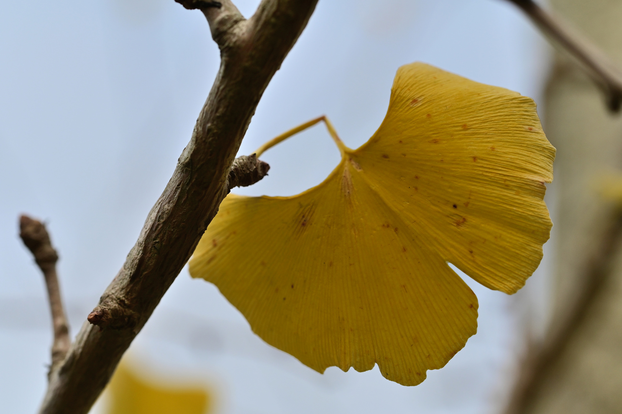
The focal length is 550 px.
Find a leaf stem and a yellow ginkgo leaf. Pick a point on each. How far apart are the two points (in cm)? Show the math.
Leaf stem: pixel (301, 128), depth ~ 9.3 cm
Yellow ginkgo leaf: pixel (394, 232), depth ~ 8.9 cm
Difference across the image ~ 2.3 cm
Depth difference = 9.3 - 8.9 = 0.4 cm
Distance = sqrt(difference across the image**2 + depth difference**2) = sqrt(2.3**2 + 0.4**2) = 2.3 cm
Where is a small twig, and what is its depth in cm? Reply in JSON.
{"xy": [51, 281], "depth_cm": 11.9}
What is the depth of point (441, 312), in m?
0.087
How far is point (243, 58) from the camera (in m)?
0.072
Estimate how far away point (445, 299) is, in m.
0.087
